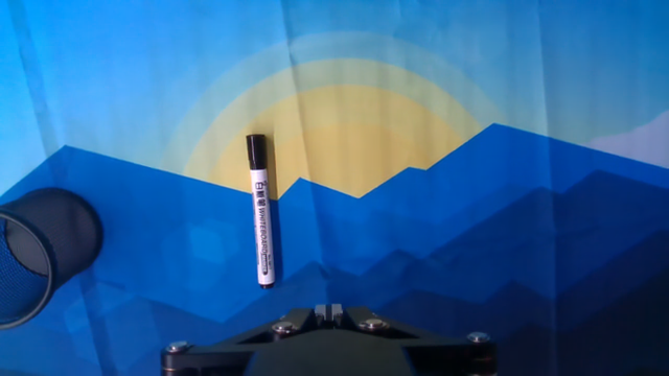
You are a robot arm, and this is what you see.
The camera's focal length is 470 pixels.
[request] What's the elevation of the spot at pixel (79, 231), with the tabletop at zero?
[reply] approximately 25 mm
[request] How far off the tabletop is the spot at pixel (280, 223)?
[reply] approximately 0 mm
